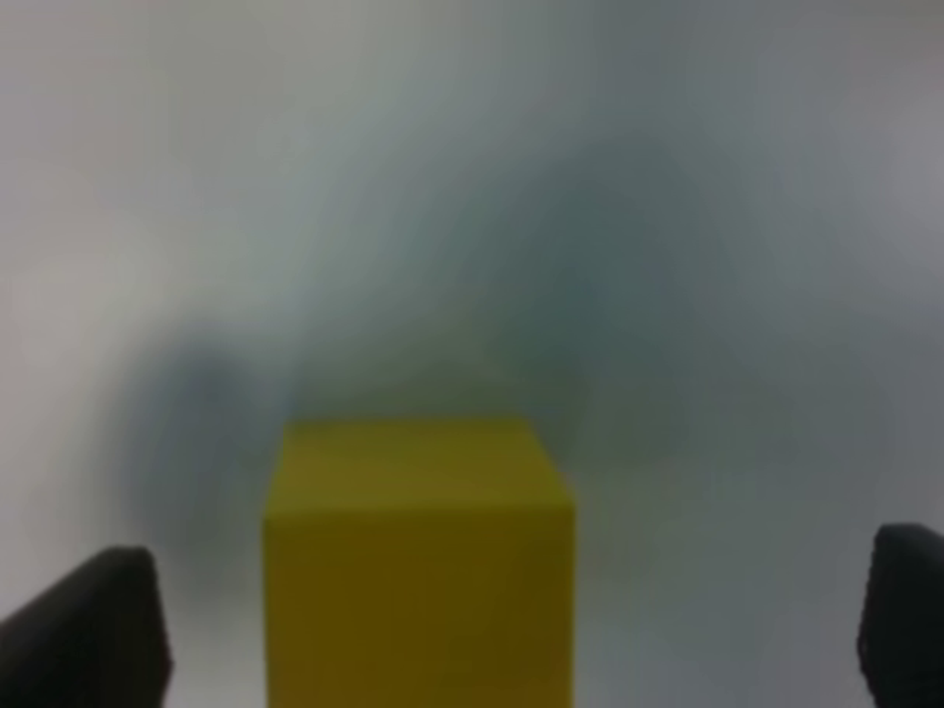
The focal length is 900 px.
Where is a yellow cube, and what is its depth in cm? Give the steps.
Position in the image: (419, 561)
Edge pixels: (263, 562), (574, 562)
Size in the image = 574 - 263 = 311 px
Actual size ≈ 3.8 cm
Depth = focal length * actual size / size in the image = 900 * 3.8 / 311 = 11.0 cm
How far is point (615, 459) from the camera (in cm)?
15.3
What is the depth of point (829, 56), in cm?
14.9
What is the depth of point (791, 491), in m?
0.158
